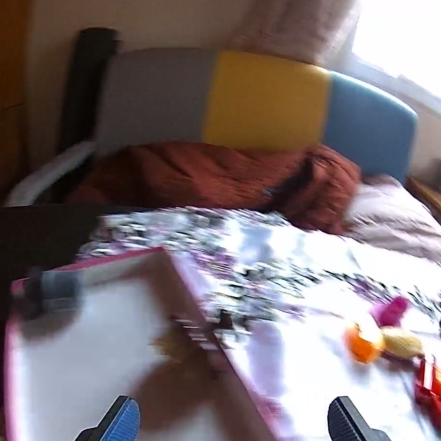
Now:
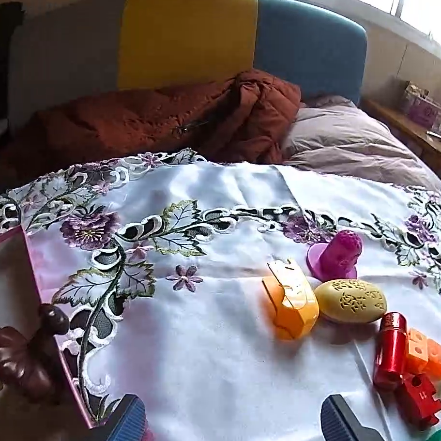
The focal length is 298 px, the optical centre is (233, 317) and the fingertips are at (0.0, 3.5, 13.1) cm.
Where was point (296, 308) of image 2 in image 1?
[368, 342]
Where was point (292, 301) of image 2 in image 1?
[365, 338]
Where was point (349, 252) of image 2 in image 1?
[400, 310]
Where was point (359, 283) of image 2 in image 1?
[406, 332]
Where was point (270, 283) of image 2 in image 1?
[350, 325]
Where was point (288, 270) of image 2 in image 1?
[362, 318]
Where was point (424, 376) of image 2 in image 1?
out of view
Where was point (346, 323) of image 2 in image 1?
[397, 357]
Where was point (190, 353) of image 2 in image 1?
[300, 362]
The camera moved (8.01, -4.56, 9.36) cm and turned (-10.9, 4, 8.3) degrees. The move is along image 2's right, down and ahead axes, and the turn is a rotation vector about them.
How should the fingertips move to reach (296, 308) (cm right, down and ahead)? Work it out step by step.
In image 1: (368, 342)
Lens distortion: too large to triangulate
Depth ≈ 21.6 cm
Right of the camera = (x − centre x) × depth / focal length = (296 − 233) × 21.6 / 298 = 4.6 cm
Down from the camera = (y − centre y) × depth / focal length = (308 − 317) × 21.6 / 298 = -0.7 cm
From the fingertips = (right, down, depth) − fingertips = (4.6, -0.7, 21.6) − (0.0, 3.5, 13.1) = (4.6, -4.2, 8.5) cm
Between the fingers? no
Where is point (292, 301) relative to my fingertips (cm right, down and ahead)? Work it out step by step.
In image 1: (365, 338)
Lens distortion: too large to triangulate
Depth ≈ 22.0 cm
Right of the camera = (x − centre x) × depth / focal length = (292 − 233) × 22.0 / 298 = 4.4 cm
Down from the camera = (y − centre y) × depth / focal length = (301 − 317) × 22.0 / 298 = -1.2 cm
From the fingertips = (right, down, depth) − fingertips = (4.4, -1.2, 22.0) − (0.0, 3.5, 13.1) = (4.4, -4.7, 8.9) cm
Between the fingers? no
